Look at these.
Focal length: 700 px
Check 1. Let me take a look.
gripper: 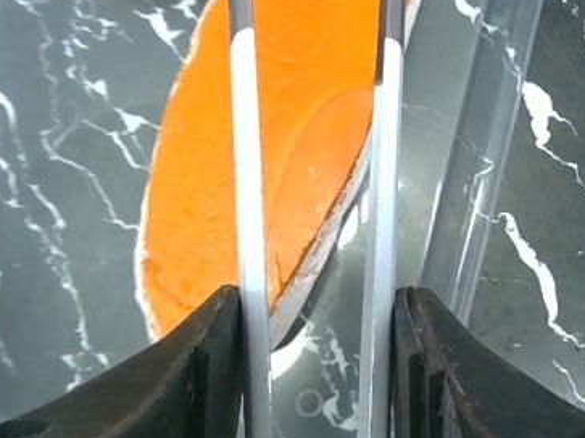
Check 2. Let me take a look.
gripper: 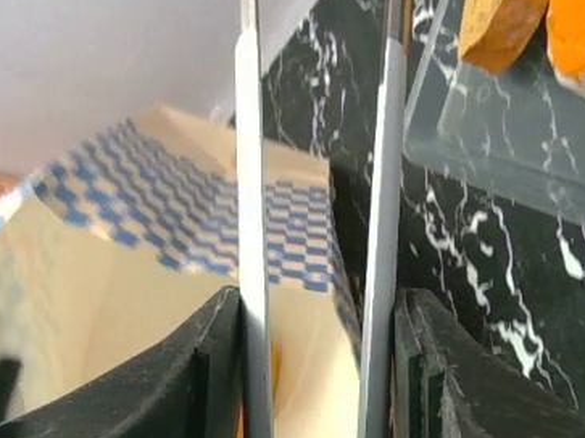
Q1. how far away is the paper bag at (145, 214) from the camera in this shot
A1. 16.8 inches.

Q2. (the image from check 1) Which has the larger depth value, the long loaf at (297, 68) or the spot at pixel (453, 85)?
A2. The spot at pixel (453, 85).

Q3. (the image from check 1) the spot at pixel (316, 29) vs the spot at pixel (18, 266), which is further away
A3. The spot at pixel (18, 266).

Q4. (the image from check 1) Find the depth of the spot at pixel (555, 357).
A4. 10.9 inches.

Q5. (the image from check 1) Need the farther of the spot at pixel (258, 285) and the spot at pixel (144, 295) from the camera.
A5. The spot at pixel (144, 295).

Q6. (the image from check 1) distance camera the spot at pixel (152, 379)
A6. 3.7 inches.

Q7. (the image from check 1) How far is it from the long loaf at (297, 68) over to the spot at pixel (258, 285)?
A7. 4.8 inches.

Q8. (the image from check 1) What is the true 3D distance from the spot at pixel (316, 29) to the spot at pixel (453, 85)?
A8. 2.9 inches.

